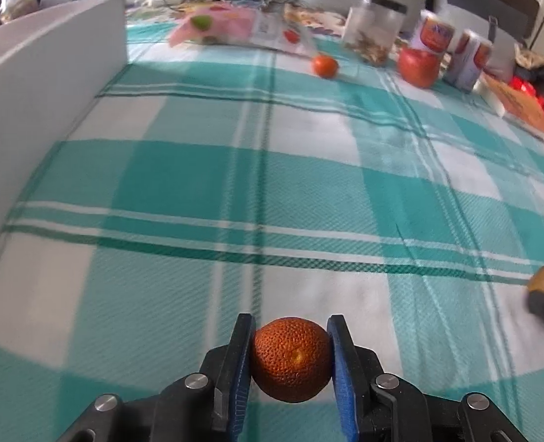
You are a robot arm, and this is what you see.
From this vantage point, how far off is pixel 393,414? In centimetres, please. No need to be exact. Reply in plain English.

From where the picture was taken, pixel 393,414 is about 6 centimetres away.

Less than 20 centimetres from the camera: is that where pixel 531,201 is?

No.

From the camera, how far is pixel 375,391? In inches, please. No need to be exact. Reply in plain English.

The depth of pixel 375,391 is 3 inches.

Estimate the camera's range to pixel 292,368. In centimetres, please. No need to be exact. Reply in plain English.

The range from the camera to pixel 292,368 is 9 centimetres.

